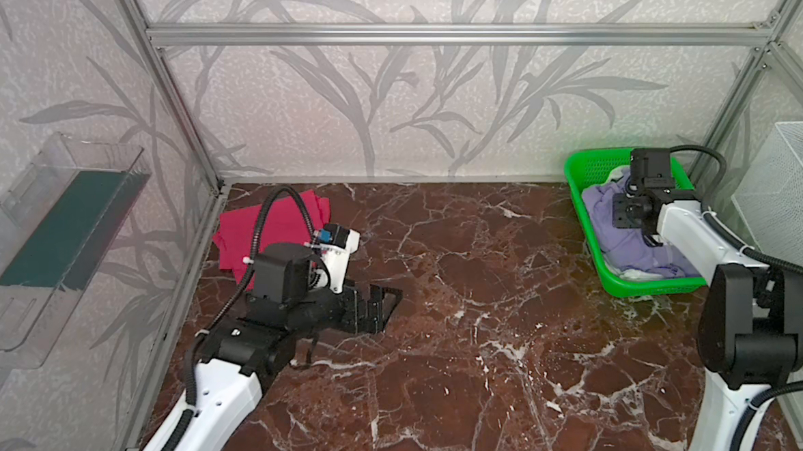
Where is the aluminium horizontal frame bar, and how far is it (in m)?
(703, 33), 0.968 m
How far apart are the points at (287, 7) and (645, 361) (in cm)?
94.8
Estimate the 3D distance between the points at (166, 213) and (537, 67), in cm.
85.4
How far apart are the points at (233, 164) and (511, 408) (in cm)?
87.3
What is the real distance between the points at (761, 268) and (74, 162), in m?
0.984
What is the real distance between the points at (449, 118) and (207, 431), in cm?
84.7
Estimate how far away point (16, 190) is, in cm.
68.5
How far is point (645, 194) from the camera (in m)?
0.781
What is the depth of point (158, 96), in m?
1.040
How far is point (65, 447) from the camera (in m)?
0.781
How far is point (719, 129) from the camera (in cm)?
114.0
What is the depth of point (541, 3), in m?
0.950
